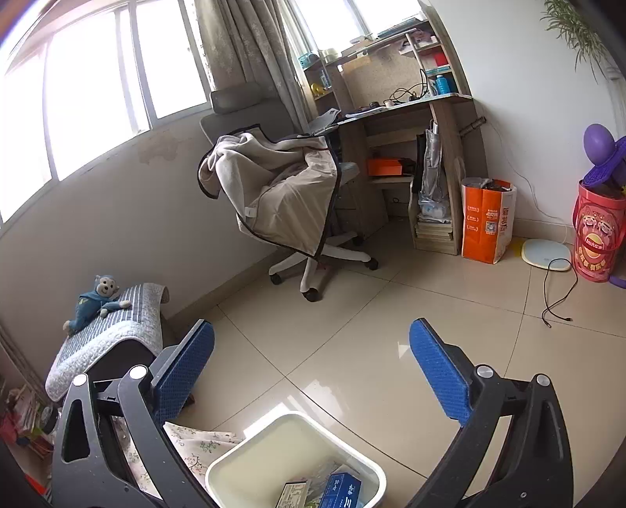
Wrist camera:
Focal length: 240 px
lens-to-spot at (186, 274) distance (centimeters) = 119.1
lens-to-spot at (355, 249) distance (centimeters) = 137.8
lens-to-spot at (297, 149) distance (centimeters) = 101.7
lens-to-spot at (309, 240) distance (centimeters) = 87.3
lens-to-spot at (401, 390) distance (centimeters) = 55.8
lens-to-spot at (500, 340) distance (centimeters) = 53.8
